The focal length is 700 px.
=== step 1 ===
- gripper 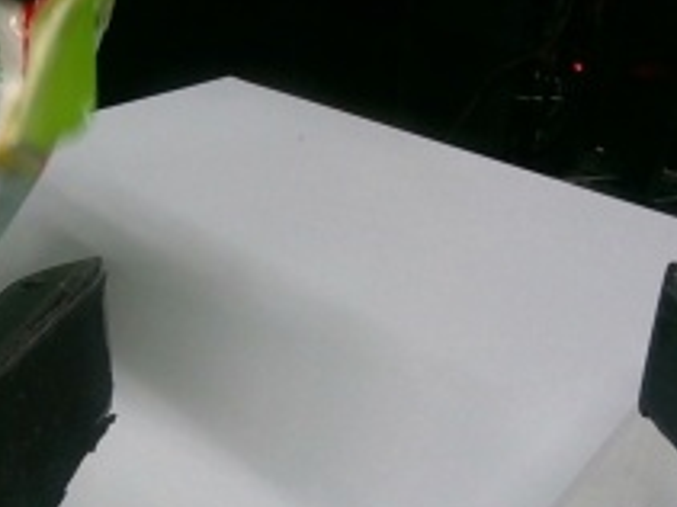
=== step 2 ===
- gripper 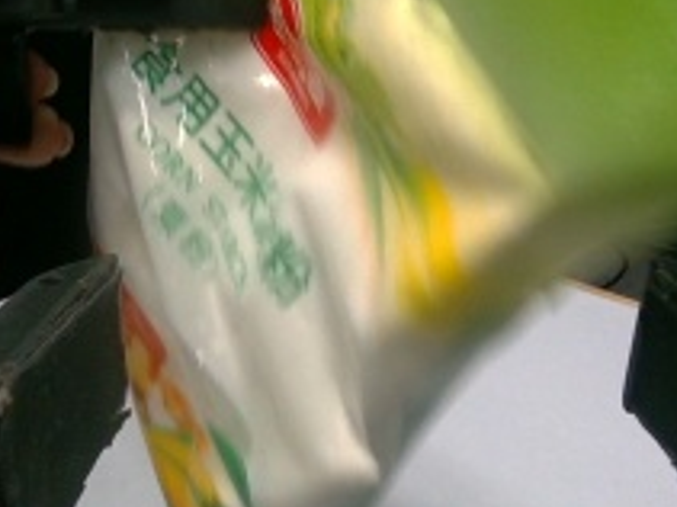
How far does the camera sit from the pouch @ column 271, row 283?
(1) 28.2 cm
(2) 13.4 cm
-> 2
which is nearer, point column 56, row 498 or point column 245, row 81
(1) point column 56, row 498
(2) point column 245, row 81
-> 1
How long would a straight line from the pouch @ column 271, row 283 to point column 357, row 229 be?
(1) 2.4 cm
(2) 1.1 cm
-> 1
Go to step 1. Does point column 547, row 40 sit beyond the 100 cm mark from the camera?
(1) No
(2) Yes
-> 2
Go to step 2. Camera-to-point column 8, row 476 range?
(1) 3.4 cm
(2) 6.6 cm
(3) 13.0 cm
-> 2
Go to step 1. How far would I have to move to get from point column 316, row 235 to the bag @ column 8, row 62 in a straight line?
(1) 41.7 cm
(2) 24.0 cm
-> 2
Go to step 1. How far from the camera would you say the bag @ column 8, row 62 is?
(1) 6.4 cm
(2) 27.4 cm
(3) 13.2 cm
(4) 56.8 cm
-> 2
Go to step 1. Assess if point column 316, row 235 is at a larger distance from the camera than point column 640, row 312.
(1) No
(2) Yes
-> 2
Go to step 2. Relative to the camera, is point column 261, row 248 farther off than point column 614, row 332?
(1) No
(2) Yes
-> 1
